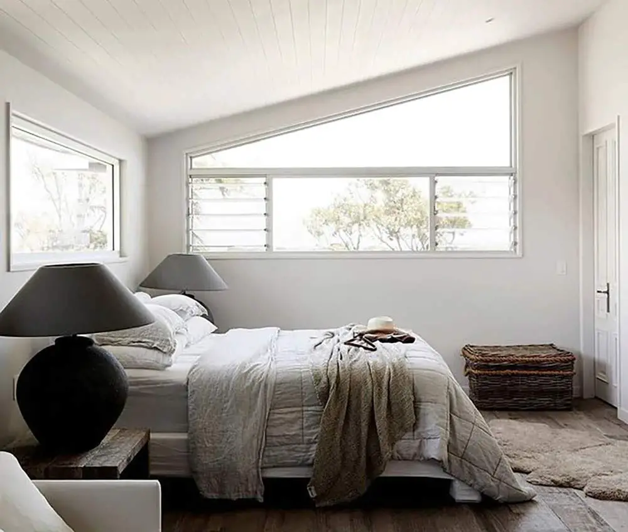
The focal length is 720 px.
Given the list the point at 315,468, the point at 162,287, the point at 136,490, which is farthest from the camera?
the point at 162,287

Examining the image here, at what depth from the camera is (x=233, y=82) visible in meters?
5.12

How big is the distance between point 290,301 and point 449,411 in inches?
114

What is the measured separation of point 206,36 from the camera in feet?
13.0

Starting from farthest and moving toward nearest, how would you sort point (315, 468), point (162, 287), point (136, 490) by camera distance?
point (162, 287), point (315, 468), point (136, 490)

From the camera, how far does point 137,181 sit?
237 inches

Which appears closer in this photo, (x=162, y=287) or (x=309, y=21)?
(x=309, y=21)

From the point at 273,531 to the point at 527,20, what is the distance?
4.23m

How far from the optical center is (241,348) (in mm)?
4230

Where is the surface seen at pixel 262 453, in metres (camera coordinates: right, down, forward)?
(-0.26, 0.94, 3.62)

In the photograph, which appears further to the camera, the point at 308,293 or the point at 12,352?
the point at 308,293

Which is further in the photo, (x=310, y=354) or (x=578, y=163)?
(x=578, y=163)

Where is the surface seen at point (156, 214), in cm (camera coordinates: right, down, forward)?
(-139, -45, 636)

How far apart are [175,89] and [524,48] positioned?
3133mm

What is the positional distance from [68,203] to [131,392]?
59.4 inches

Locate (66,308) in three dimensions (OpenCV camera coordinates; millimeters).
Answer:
(-987, 168, 2871)

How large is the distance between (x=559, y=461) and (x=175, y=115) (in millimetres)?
3731

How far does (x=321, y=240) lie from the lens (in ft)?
20.9

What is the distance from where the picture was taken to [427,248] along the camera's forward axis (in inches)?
251

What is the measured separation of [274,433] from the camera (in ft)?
11.9

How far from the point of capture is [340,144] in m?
6.37

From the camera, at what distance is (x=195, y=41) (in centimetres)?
400

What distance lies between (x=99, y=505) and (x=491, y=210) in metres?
4.93
